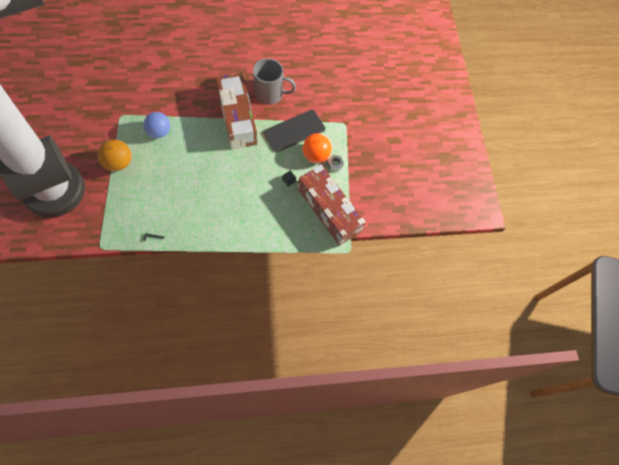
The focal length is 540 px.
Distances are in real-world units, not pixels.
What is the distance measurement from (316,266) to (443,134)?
86.0 centimetres

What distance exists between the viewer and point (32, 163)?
1154mm

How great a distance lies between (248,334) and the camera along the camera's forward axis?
2037 millimetres

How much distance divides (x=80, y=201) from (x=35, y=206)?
0.098 meters

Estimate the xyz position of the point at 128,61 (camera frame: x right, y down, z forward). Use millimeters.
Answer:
(-503, -477, 1497)

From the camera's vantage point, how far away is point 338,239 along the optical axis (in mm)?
1311

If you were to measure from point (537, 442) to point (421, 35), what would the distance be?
1493 mm

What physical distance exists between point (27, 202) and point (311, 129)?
0.721 metres

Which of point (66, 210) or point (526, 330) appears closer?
point (66, 210)

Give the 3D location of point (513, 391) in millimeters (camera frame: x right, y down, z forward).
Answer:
(771, 599, 2023)

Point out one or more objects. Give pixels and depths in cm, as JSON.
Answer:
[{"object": "phone", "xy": [294, 130], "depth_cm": 144.0}, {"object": "mug", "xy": [268, 74], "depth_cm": 147.1}, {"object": "box", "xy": [237, 110], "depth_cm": 137.6}]

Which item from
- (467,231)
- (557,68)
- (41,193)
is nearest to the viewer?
(41,193)

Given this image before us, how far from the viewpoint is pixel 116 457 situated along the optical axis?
1.860 m

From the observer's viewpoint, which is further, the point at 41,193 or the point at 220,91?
the point at 220,91

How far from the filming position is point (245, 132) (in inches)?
53.32

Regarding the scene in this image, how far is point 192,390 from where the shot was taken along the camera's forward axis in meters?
1.049

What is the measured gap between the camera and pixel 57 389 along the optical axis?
192.6cm

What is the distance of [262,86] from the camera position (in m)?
1.404
